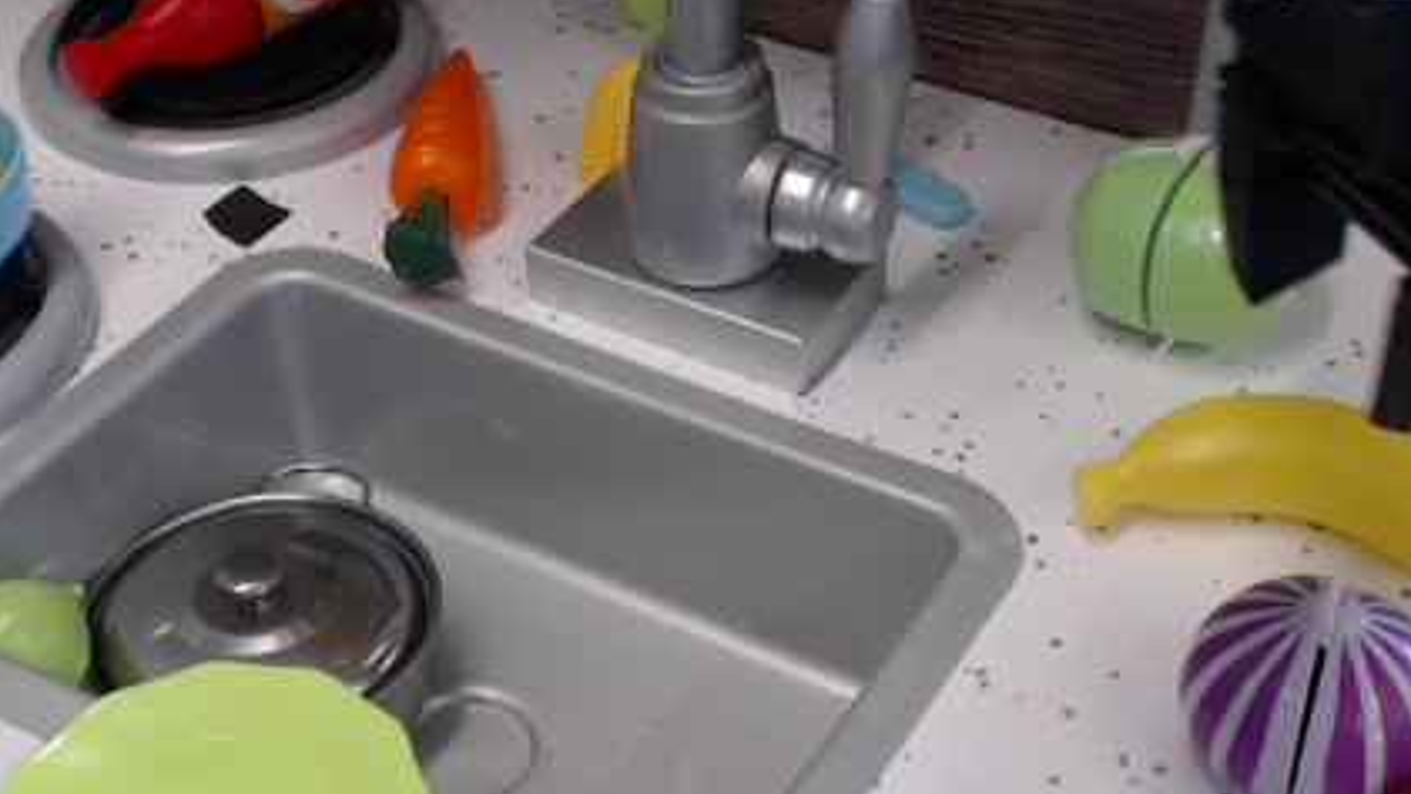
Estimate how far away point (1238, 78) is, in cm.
45.3
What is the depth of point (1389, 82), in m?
0.390
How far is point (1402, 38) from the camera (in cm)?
38.0
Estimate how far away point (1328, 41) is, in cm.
40.2
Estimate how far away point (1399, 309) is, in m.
0.419
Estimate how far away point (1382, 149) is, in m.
0.403
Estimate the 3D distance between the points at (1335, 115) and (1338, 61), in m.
0.013
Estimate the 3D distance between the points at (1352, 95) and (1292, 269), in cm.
8.0
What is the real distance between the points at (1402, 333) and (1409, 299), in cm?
1.0
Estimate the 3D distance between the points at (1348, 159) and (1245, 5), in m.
0.051
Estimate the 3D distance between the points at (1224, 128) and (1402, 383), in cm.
6.9
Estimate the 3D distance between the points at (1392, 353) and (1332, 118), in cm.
5.1
